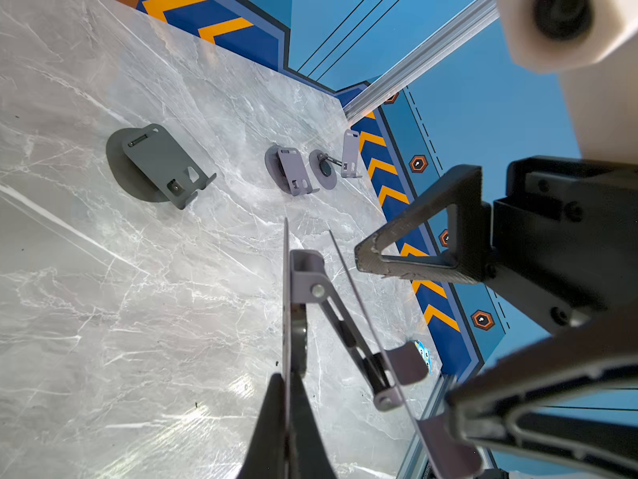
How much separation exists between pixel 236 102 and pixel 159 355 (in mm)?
352

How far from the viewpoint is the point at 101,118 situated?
0.243m

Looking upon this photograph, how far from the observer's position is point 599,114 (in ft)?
0.373

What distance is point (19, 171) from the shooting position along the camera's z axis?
18.3 cm

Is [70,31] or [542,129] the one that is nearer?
[70,31]

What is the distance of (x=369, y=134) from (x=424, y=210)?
689 millimetres

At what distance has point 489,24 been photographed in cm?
61.8

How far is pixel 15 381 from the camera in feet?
0.502

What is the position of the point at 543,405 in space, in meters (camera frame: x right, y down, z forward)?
(0.055, 0.038, 0.074)

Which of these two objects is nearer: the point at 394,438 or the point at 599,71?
the point at 599,71

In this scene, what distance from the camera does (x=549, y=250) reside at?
5.79 inches

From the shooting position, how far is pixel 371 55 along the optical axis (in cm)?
62.5

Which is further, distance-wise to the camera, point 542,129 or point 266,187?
point 542,129

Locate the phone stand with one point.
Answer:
[317,290]

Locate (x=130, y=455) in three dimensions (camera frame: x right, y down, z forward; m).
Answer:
(-0.144, 0.154, 0.189)

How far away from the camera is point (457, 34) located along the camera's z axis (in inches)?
24.66

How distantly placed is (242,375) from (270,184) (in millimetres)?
253

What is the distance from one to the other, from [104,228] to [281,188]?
0.259 m
